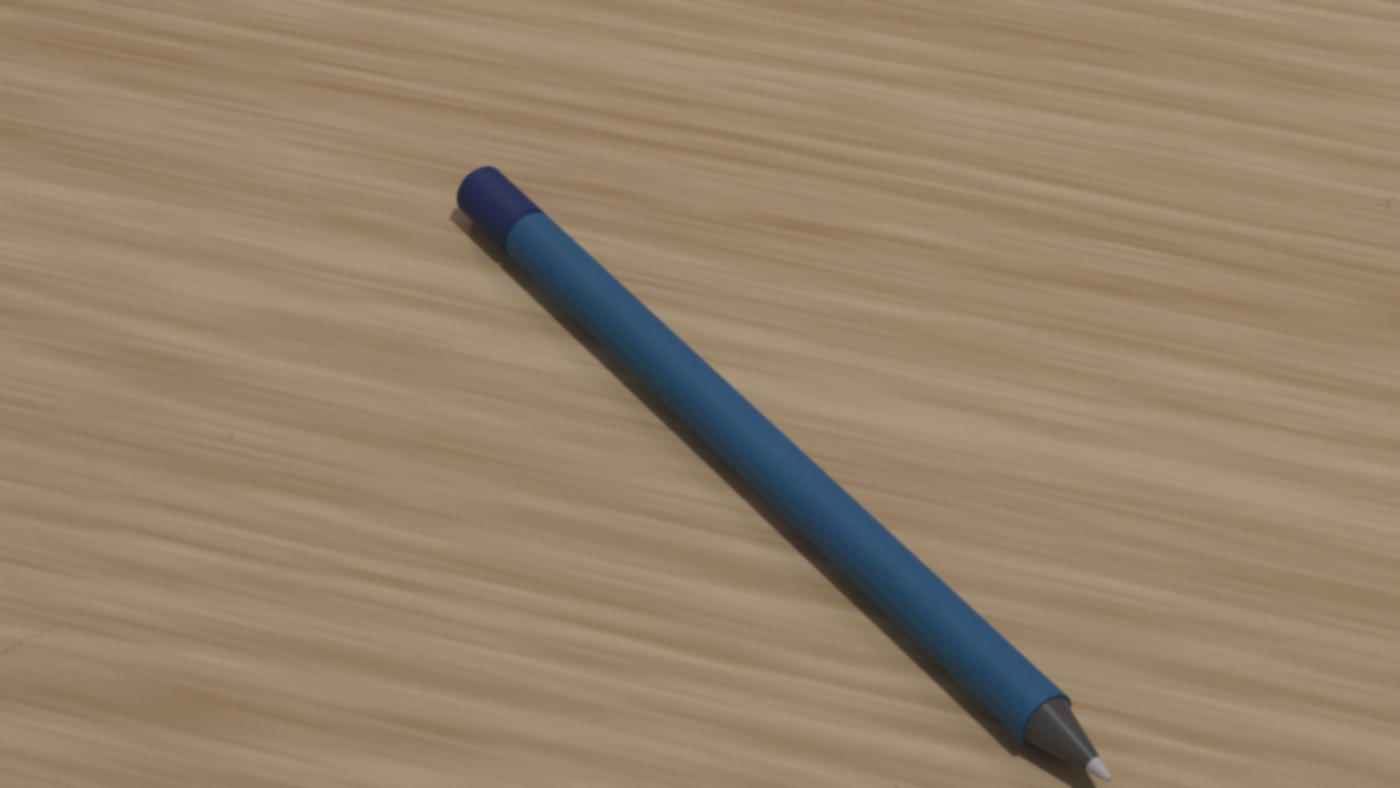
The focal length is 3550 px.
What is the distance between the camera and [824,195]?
50.7 cm

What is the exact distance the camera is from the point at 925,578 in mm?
440

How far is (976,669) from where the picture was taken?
430 mm

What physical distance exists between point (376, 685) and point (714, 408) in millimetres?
59

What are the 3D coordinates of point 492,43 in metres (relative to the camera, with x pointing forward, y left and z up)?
(0.535, 0.031, 0.053)

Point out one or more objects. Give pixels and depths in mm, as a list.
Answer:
- pen (782,473): 455 mm

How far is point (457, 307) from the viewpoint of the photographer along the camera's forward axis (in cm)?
49.1

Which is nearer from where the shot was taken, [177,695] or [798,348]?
[177,695]

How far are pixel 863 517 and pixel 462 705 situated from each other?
0.184ft

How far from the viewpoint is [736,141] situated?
516 mm

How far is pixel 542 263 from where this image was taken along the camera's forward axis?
488 millimetres

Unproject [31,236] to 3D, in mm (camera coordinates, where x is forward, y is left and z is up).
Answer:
(505, 95, 22)

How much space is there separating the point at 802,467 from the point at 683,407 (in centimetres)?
2.1

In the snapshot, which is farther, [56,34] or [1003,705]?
[56,34]

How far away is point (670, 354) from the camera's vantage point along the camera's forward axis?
47.1 centimetres

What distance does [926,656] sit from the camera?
440 mm

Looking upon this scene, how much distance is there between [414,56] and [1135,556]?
0.146 meters
